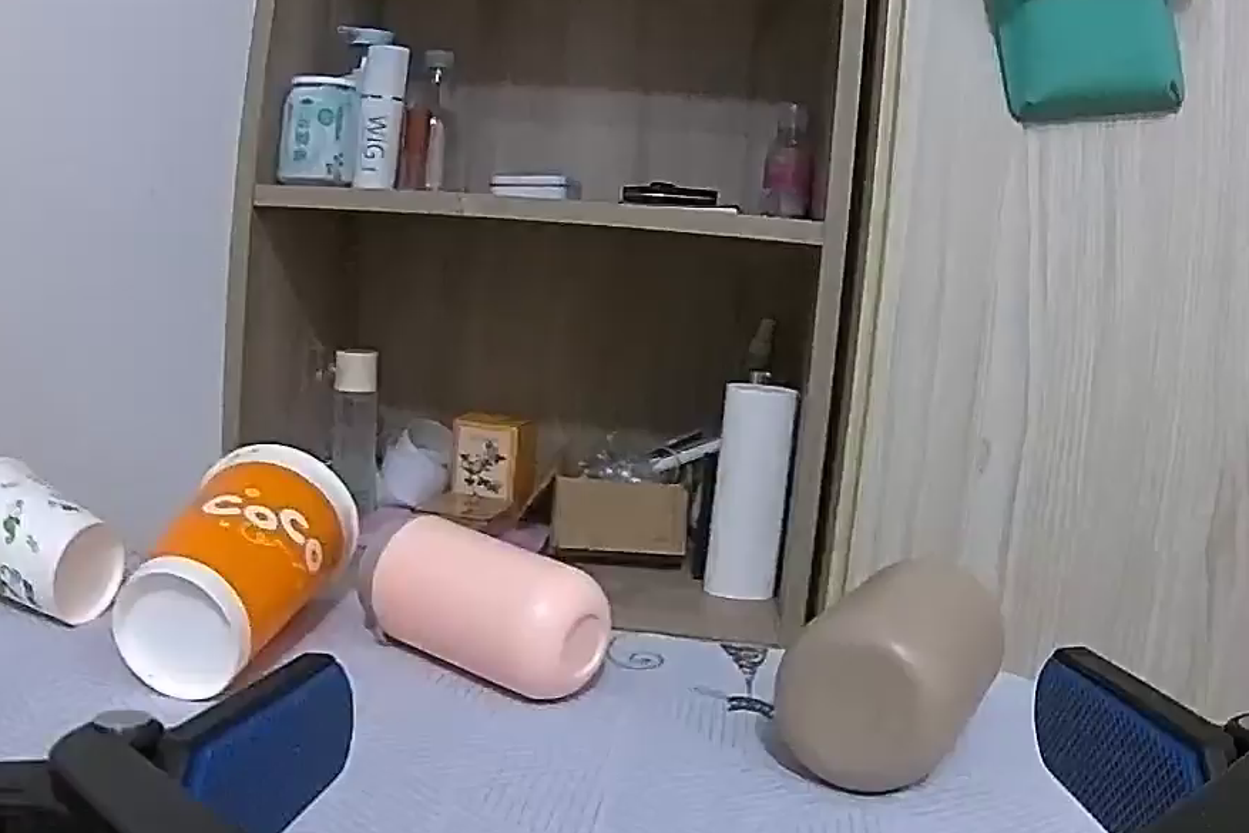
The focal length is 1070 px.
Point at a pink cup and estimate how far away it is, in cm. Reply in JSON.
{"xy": [502, 614], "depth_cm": 44.3}
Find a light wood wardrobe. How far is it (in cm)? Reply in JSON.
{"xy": [1158, 376], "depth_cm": 71.2}
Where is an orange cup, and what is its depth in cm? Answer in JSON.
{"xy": [264, 537], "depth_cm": 43.6}
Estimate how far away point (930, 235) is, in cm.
71.0
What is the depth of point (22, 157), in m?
1.167
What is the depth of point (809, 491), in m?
0.813
